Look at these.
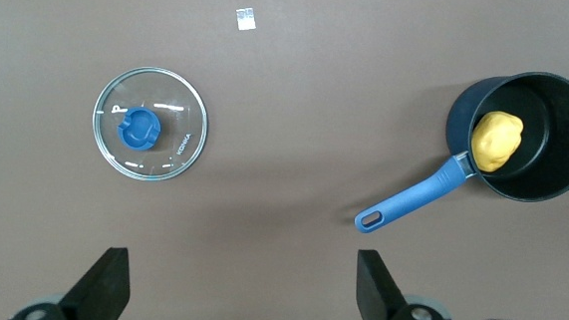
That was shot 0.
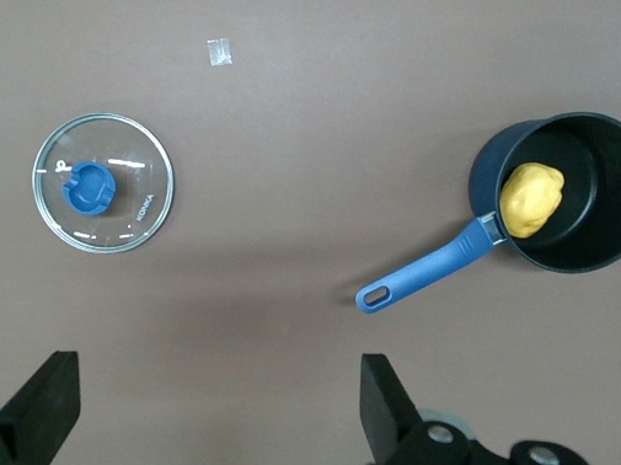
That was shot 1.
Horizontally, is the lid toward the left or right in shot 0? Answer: Left
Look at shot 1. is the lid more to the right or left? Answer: Left
